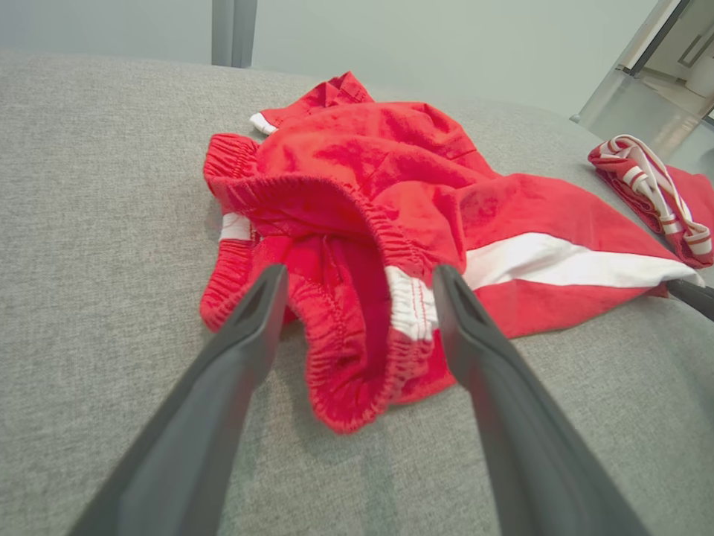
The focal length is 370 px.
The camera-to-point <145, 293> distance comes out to 149 mm.
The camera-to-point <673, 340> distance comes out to 248 mm.
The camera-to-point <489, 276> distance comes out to 174 mm.
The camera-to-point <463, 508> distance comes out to 141 mm.
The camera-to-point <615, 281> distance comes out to 218 mm.
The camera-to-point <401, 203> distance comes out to 169 mm.
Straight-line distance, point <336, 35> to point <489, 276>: 636 mm.
